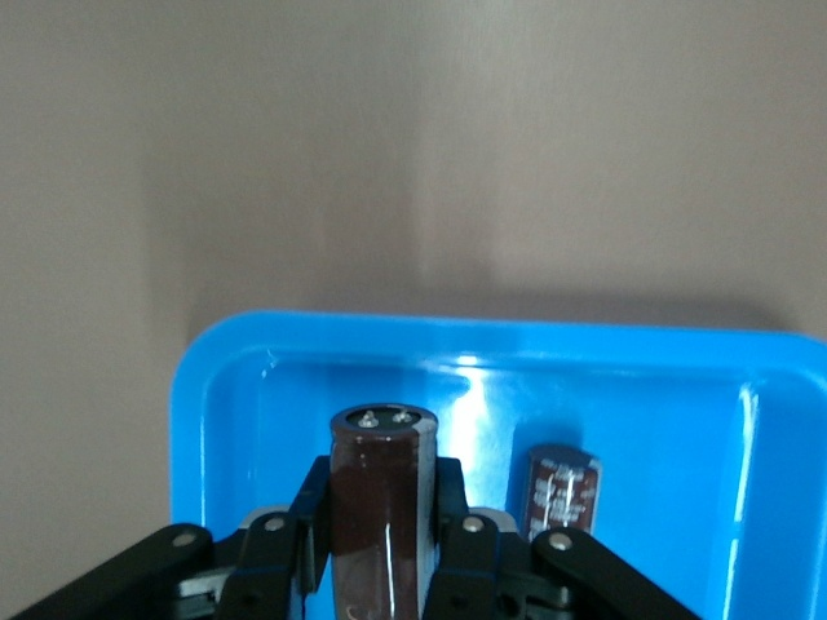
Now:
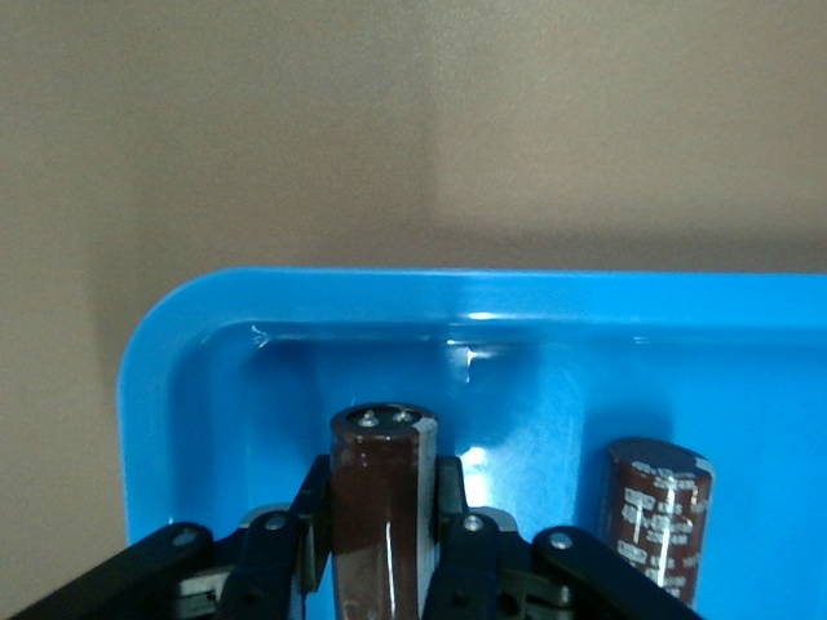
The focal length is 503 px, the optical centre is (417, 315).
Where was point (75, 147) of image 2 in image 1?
[137, 214]
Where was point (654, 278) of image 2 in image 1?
[556, 331]
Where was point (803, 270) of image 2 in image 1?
[681, 321]
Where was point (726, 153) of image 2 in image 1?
[625, 233]
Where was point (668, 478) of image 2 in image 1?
[566, 471]
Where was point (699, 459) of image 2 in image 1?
[593, 459]
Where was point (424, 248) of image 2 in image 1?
[398, 297]
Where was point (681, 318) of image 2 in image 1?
[576, 360]
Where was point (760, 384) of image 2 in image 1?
[649, 406]
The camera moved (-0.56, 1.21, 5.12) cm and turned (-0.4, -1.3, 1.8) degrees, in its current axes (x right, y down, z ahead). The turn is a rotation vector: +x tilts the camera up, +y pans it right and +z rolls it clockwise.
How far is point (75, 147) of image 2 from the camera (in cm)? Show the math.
Match in image 1: (137, 214)
Lens distortion: small
With the camera's turn undone = (137, 214) rotated by (0.4, 1.3, -1.8) degrees = (148, 220)
Parallax in x = 148 - 75 = 73 px
Pixels from centre = 148 - 417 = -269 px
Depth = (focal length * move right - pixels from centre * move ahead) / parallax = (503 * (-0.56) - (-269) * 5.12) / 73 = (-281.68 - (-1377.28)) / 73 = 1095.6 / 73 = 15.0 cm
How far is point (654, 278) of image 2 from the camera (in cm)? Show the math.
Match in image 1: (556, 331)
Lens distortion: small
With the camera's turn undone = (556, 331) rotated by (0.4, 1.3, -1.8) degrees = (569, 323)
Parallax in x = 569 - 654 = -85 px
Pixels from centre = 569 - 417 = 152 px
Depth = (focal length * move right - pixels from centre * move ahead) / parallax = (503 * (-0.56) - 152 * 5.12) / (-85) = (-281.68 - 778.24) / (-85) = -1059.92 / (-85) = 12.5 cm
